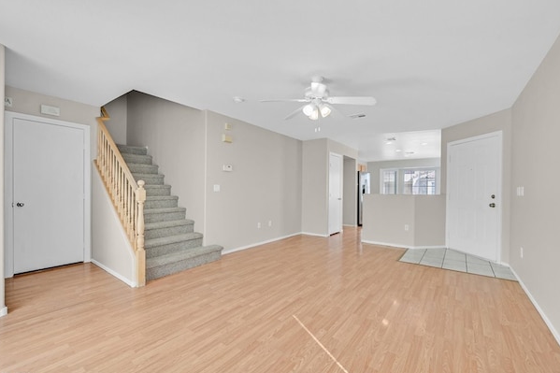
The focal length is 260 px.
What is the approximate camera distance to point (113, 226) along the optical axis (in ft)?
11.6

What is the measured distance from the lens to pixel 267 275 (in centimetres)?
352

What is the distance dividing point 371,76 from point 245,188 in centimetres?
301

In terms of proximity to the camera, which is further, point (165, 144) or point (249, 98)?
point (165, 144)

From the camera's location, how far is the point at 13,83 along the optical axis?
325cm

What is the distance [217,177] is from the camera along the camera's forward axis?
4463 millimetres

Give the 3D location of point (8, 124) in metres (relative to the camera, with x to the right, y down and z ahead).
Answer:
(-3.45, -0.78, 3.37)

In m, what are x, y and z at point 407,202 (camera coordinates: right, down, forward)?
(2.57, 0.32, 5.15)

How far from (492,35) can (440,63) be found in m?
0.48

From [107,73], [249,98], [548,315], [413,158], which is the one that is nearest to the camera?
[548,315]

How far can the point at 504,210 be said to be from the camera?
152 inches

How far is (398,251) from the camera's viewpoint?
4.86 metres

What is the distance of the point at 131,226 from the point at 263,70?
2515mm

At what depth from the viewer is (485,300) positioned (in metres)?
2.70

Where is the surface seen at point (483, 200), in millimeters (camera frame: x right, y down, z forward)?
(3385, 234, 4206)

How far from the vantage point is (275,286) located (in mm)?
3125

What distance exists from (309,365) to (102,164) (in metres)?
3.98

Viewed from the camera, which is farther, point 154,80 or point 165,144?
point 165,144

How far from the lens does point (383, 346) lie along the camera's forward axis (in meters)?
1.93

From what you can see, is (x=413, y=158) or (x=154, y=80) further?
(x=413, y=158)

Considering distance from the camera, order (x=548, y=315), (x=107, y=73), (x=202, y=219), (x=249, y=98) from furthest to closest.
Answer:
(x=202, y=219)
(x=249, y=98)
(x=107, y=73)
(x=548, y=315)

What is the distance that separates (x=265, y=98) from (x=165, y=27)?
1.69 m

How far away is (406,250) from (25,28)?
583cm
